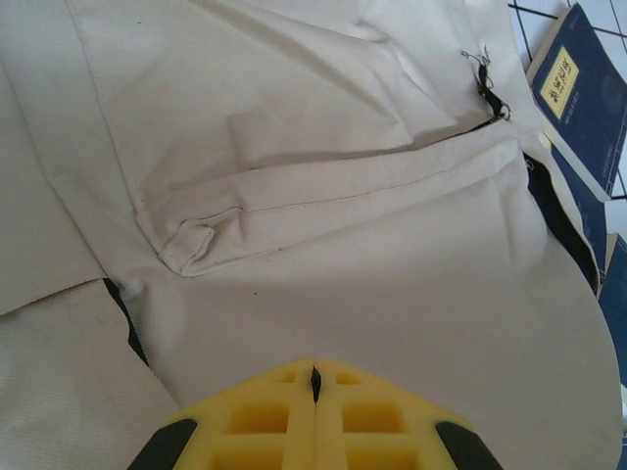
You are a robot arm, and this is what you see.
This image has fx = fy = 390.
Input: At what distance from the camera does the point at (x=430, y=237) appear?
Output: The scene depth at the point at (x=430, y=237) is 24.0 centimeters.
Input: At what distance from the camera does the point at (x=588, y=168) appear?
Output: The scene depth at the point at (x=588, y=168) is 35.6 centimeters.
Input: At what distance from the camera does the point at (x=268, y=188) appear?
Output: The scene depth at the point at (x=268, y=188) is 17.4 centimeters.
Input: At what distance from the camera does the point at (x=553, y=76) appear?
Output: The scene depth at the point at (x=553, y=76) is 35.9 centimeters.
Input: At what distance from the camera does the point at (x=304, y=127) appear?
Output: The scene depth at the point at (x=304, y=127) is 19.7 centimeters.
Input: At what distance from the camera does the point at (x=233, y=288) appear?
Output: The scene depth at the point at (x=233, y=288) is 17.8 centimeters.
